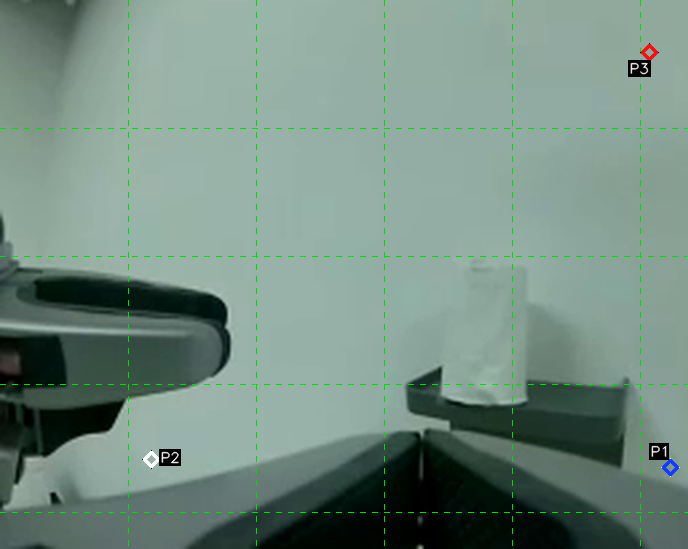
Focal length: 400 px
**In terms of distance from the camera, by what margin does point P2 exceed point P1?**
approximately 23.8 in

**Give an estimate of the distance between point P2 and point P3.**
approximately 43.4 in

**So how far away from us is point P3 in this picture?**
approximately 10.1 in

